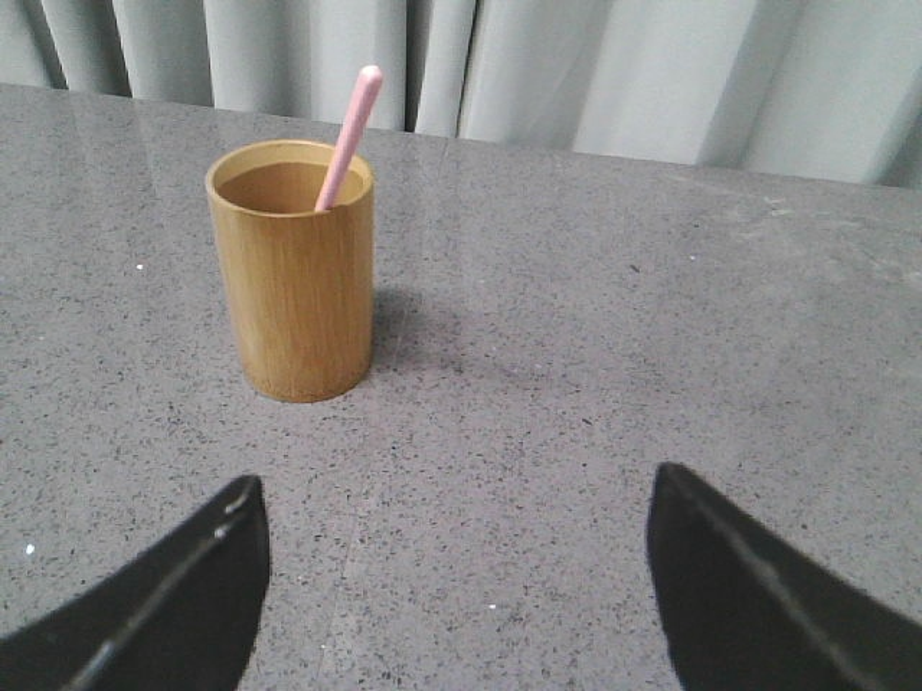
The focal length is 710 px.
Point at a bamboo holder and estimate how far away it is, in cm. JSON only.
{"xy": [296, 262], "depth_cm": 34.5}
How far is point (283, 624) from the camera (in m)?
0.315
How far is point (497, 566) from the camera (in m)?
0.344
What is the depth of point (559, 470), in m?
0.393
